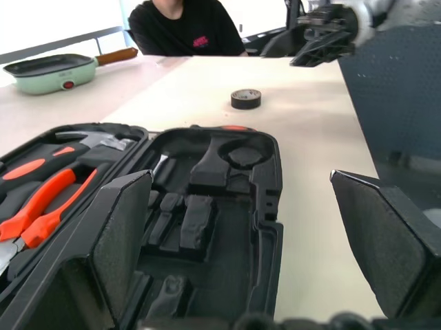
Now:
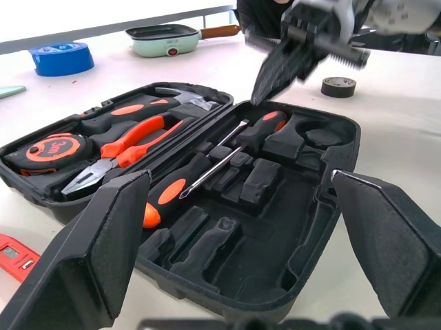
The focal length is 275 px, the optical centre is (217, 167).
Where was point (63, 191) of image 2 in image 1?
out of view
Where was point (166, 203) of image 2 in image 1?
hidden
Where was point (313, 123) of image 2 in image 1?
[232, 143]
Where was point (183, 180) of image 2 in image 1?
hidden
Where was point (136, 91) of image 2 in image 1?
[31, 143]
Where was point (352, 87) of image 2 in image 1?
[258, 98]
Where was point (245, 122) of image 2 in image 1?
[166, 155]
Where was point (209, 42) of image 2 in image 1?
[108, 69]
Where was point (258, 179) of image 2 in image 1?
[194, 220]
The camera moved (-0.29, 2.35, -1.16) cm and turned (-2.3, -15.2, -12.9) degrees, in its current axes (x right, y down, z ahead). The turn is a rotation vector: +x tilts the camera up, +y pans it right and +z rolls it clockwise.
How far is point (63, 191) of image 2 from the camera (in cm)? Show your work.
Same point in image 1: out of view, so can't triangulate
Estimated depth ≈ 21.1 cm
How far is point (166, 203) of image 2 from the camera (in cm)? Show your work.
Same point in image 1: hidden, so can't triangulate
Estimated depth ≈ 19.9 cm
